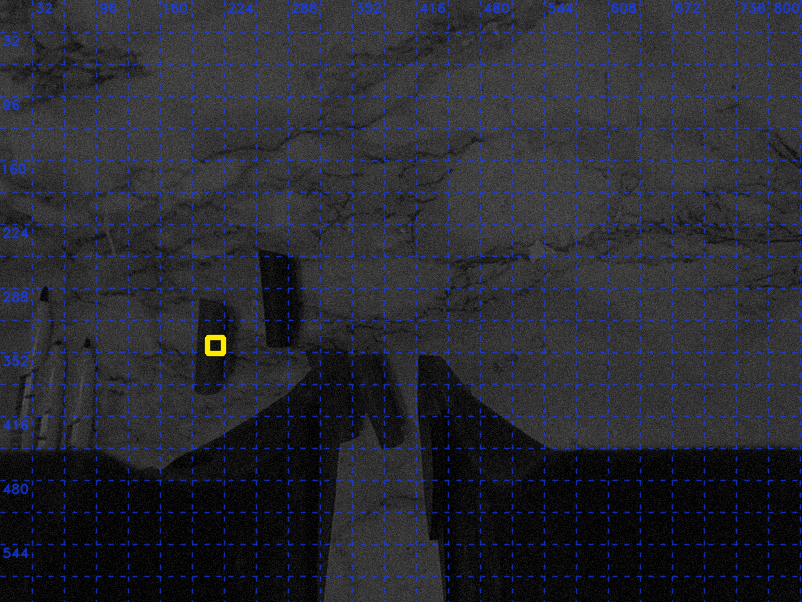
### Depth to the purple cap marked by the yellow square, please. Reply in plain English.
The camera is 21.3 centimetres from the purple cap marked by the yellow square.

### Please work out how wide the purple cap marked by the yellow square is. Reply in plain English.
Around 1.5 centimetres across.

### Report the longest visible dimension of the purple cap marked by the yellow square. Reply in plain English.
4.1 centimetres.

